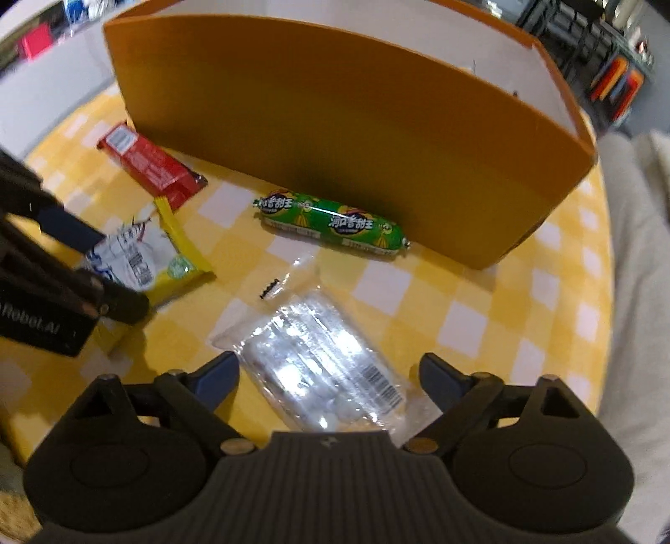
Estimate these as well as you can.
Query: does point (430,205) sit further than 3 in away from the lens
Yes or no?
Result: Yes.
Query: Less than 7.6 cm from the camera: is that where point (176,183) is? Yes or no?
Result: No.
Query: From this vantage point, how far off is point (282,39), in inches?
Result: About 4.2 in.
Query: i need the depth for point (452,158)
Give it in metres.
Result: About 0.130 m.
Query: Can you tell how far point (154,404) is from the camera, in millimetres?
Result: About 75 mm.
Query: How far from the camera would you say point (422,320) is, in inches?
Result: About 6.8 in.
